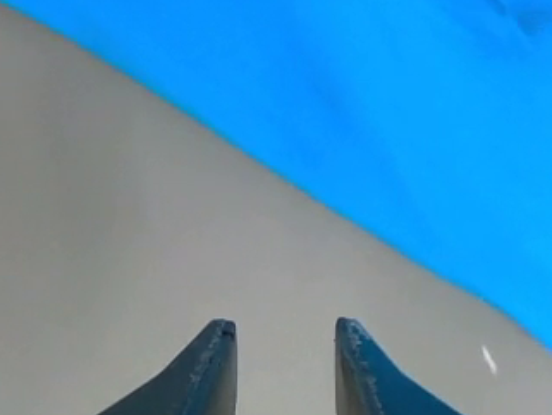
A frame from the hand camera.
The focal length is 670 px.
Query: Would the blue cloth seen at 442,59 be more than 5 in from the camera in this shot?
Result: yes
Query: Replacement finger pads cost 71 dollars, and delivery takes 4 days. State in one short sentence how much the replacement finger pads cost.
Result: The replacement finger pads cost 71 dollars.
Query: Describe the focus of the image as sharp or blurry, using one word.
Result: Blurry
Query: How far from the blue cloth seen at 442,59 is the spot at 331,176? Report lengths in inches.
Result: 2.2
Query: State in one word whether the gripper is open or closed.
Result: Open
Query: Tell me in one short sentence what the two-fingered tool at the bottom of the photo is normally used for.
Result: It is normally used for grasping and moving objects.
